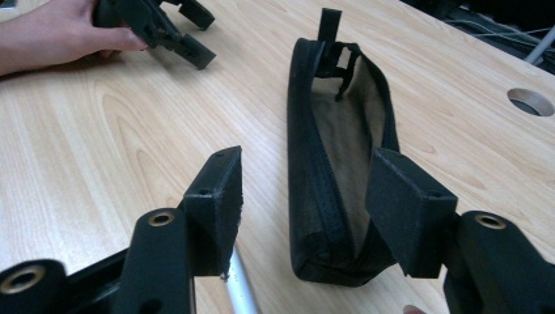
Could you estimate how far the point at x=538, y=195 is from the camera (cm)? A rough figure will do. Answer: 25cm
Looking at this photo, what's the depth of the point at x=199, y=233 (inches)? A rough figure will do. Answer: 3in
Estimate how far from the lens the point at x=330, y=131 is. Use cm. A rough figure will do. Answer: 28cm
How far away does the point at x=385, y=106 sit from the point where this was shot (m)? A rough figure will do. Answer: 0.19m
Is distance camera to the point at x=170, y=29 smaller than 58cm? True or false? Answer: True
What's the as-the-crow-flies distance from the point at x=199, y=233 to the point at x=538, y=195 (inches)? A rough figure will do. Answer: 12in
